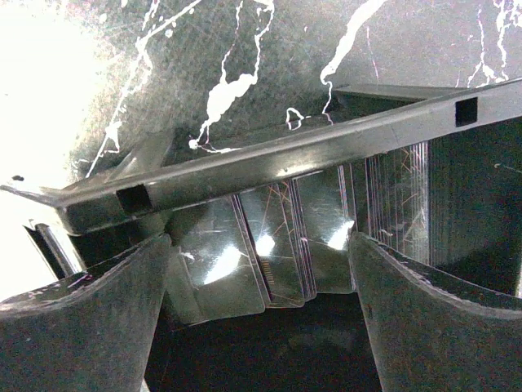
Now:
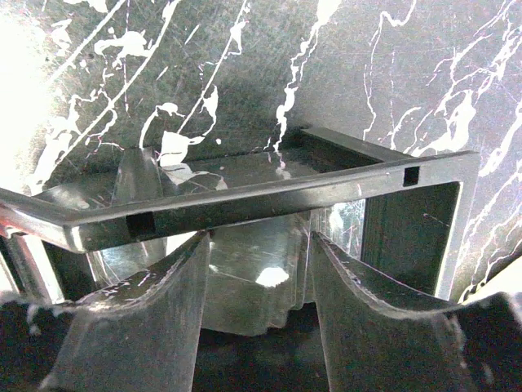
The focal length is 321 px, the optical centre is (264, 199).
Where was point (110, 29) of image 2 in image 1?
out of view
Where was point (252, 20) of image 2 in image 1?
[129, 120]
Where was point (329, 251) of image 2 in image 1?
on the gripper
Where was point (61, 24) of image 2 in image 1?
out of view
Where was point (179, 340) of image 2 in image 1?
on the gripper
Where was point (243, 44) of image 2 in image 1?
[121, 142]
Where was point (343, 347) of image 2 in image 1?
on the gripper
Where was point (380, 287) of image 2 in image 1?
on the gripper
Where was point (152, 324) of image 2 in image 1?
on the gripper
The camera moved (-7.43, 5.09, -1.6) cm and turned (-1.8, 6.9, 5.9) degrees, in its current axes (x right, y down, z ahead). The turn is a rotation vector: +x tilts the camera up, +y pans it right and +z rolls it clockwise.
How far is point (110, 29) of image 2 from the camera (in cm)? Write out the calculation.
In image 1: out of view, so can't triangulate
Estimated depth ≈ 13.1 cm
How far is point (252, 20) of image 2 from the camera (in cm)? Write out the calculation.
In image 1: (129, 120)
Lens distortion: small
Without the rotation = (129, 120) rotated by (1.8, -6.9, -5.9) degrees = (71, 121)
Parallax in x = 71 - 252 = -181 px
Pixels from centre = 71 - 264 = -193 px
Depth = (focal length · move right - pixels from centre · move ahead) / parallax = (321 · (-7.43) - (-193) · (-1.6)) / (-181) = (-2385.03 - 308.8) / (-181) = -2693.83 / (-181) = 14.9 cm
